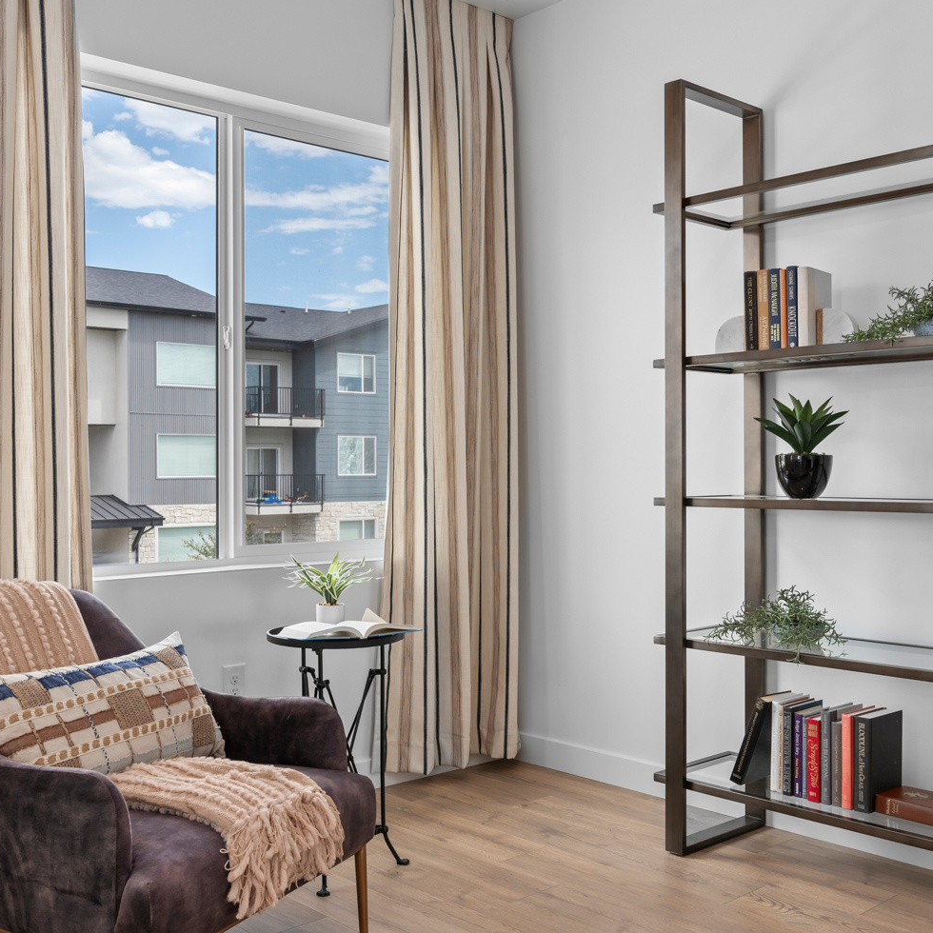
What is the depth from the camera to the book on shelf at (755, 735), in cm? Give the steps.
Edges: (772, 695), (742, 784)
Real size across the view: about 26.5 cm
Apparent size = sqrt((772 - 742)^2 + (784 - 695)^2) = 94 px
Focal length: about 1030 px
Depth = focal length * real size / apparent size = 1030 * 26.5 / 94 = 290.4 cm
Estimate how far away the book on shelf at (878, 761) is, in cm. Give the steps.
Edges: (875, 711), (873, 811)
Real size across the view: about 26.1 cm
Apparent size = sqrt((875 - 873)^2 + (811 - 711)^2) = 100 px
Depth = focal length * real size / apparent size = 1030 * 26.1 / 100 = 268.8 cm
